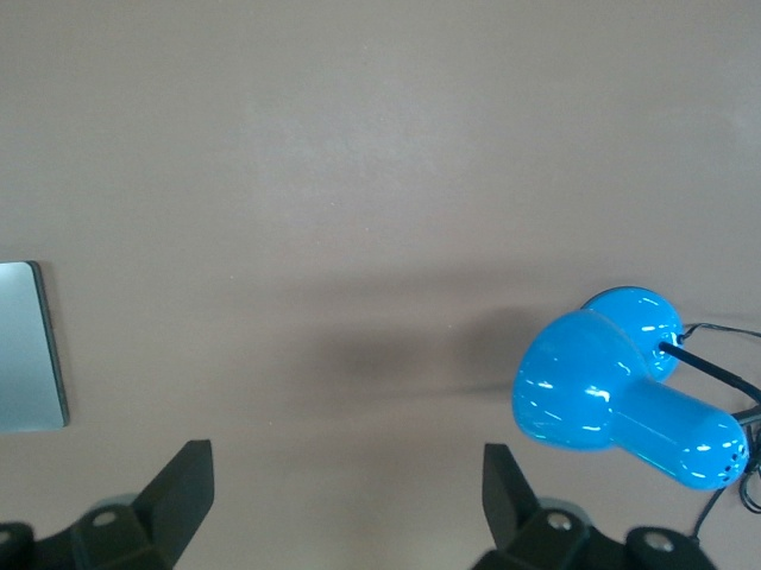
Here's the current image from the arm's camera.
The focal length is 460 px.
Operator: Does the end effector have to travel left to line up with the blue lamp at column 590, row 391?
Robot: no
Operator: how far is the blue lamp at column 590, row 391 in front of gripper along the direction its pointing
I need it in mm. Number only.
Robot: 150
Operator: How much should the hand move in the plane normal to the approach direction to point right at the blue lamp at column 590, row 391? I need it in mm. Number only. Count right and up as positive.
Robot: (156, -31)
